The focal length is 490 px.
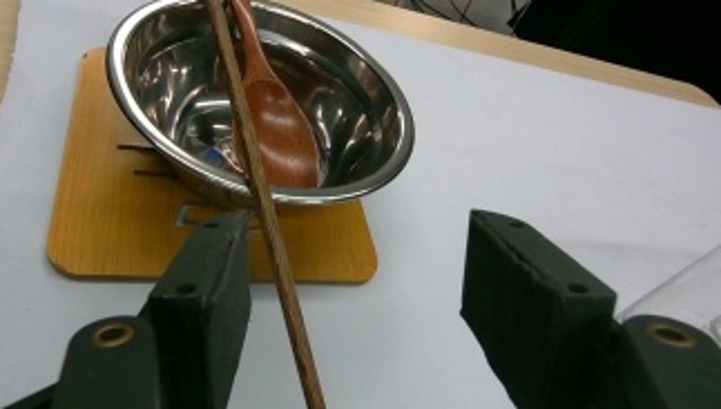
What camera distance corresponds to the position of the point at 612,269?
310mm

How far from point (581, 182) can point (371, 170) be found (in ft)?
0.716

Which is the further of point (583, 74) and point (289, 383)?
point (583, 74)

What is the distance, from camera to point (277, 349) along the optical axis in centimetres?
18.8

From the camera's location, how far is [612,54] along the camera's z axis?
153.7cm

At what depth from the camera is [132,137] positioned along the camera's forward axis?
0.728ft

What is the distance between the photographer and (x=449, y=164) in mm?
313

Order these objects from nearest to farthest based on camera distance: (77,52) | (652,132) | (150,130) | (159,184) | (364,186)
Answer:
1. (150,130)
2. (364,186)
3. (159,184)
4. (77,52)
5. (652,132)

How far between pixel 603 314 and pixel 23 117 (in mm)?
239

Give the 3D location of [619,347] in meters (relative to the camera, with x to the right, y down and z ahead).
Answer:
(0.036, 0.020, 0.070)

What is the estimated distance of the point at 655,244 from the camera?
0.348m

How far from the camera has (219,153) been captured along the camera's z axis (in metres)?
0.232

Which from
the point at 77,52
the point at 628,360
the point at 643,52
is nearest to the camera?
the point at 628,360

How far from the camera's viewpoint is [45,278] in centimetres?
16.8

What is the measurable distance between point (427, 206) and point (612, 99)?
1.006 feet

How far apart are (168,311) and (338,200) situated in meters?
0.116

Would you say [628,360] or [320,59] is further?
[320,59]

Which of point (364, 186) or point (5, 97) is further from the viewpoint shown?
point (5, 97)

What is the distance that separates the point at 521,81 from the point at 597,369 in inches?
15.41

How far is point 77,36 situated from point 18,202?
11.8 cm

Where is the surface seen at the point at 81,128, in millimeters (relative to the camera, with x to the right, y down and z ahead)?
(-129, -35, 213)

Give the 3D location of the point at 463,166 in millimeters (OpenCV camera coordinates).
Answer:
(65, -24, 317)

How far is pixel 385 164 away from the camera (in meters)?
0.206
